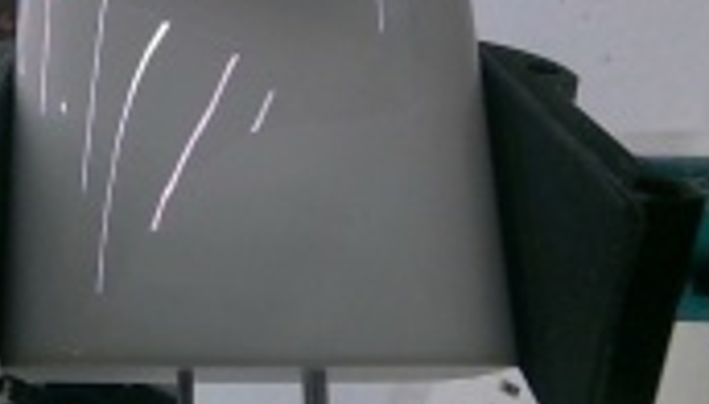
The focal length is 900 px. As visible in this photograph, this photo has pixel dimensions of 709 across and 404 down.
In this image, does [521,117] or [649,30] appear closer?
[521,117]

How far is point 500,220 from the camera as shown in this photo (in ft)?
0.267

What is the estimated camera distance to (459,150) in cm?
8.0

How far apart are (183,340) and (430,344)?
20 mm

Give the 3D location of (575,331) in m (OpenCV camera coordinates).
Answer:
(0.015, 0.009, 0.071)

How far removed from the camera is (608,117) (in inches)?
11.18

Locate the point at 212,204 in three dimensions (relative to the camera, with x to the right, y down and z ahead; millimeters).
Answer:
(-12, 0, 75)

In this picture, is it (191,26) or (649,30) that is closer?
(191,26)

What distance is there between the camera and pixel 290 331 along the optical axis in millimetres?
74

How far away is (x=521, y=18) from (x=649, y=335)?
12.00 inches

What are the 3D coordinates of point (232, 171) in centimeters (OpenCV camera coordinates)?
(-1.0, -0.3, 7.6)

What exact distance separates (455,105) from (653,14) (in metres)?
0.224

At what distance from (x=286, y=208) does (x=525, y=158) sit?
2.0 cm

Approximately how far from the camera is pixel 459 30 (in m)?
0.083

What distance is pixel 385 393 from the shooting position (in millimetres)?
328

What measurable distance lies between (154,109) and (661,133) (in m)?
0.200

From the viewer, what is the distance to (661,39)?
10.88 inches

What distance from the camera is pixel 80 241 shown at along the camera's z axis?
72 millimetres

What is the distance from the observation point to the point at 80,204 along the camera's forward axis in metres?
0.073
